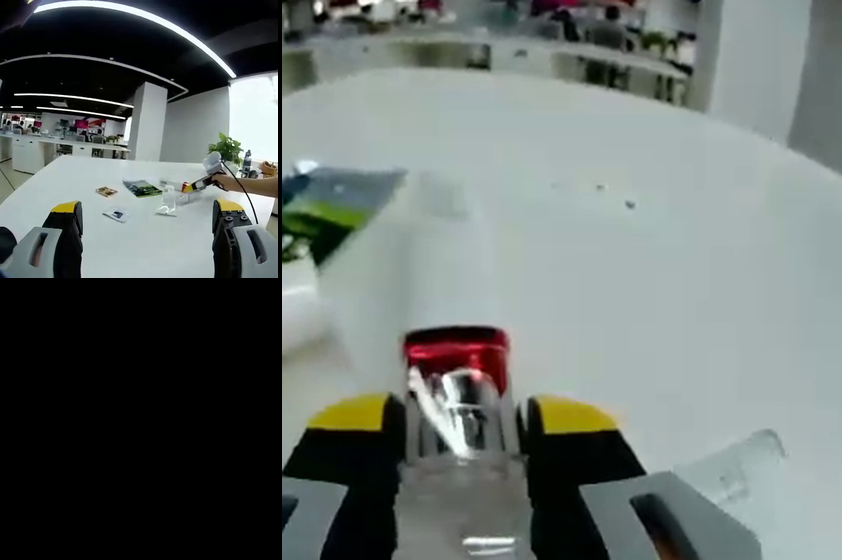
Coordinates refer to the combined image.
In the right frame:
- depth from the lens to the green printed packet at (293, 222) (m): 0.199
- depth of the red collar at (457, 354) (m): 0.113
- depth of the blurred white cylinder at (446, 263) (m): 0.203
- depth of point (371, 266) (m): 0.189
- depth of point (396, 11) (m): 2.985
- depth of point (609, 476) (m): 0.075
